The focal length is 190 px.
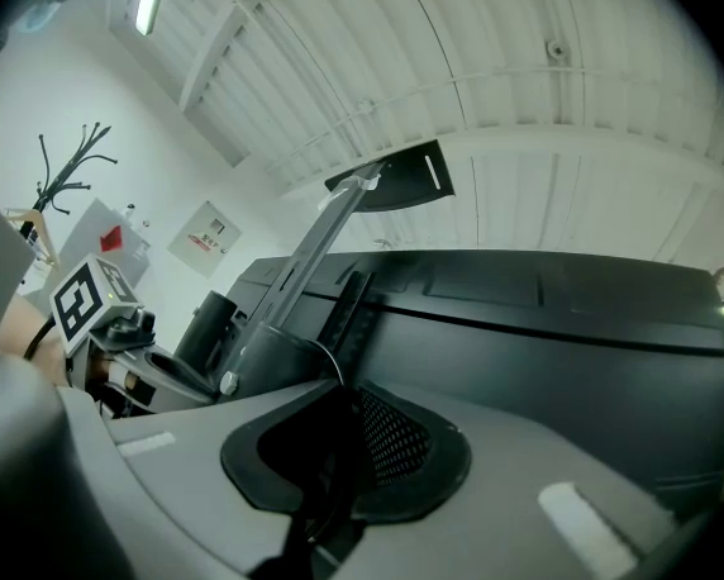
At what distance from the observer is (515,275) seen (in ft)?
0.61

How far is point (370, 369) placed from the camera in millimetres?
192

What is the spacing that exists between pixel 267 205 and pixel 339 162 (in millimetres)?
957

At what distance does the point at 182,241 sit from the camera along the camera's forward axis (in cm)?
124.0

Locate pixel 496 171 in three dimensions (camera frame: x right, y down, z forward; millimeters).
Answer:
(927, -794, 1031)

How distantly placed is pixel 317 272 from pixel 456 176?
1.39 m

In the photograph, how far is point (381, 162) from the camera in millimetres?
285

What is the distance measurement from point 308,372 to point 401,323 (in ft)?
0.43

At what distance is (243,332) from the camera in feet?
0.69

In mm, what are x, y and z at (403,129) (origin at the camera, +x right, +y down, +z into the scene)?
(295, -1082, 1058)

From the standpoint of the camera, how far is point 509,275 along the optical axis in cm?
18.9

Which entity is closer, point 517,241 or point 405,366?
point 405,366

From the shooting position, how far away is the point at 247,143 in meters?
1.51

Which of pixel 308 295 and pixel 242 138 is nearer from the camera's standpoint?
pixel 308 295

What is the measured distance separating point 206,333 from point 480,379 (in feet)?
1.07

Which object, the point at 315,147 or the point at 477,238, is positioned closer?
the point at 315,147

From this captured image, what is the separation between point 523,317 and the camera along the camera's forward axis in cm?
15.1

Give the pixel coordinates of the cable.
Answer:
(338,371)
